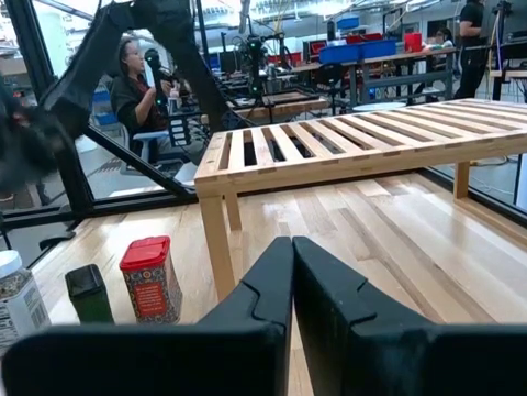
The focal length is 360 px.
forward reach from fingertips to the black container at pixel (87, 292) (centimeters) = 17
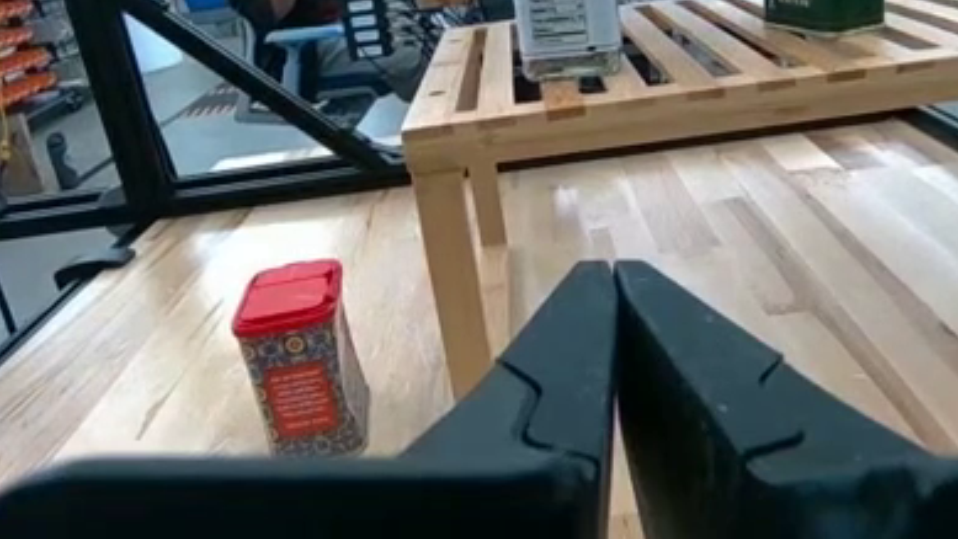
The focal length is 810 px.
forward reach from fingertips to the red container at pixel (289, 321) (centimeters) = 22
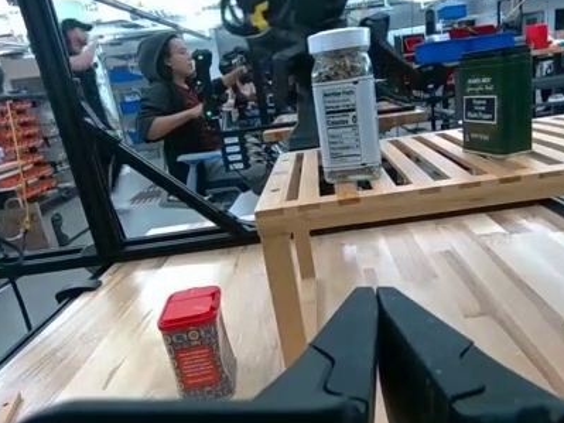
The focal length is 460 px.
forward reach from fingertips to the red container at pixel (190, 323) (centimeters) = 22
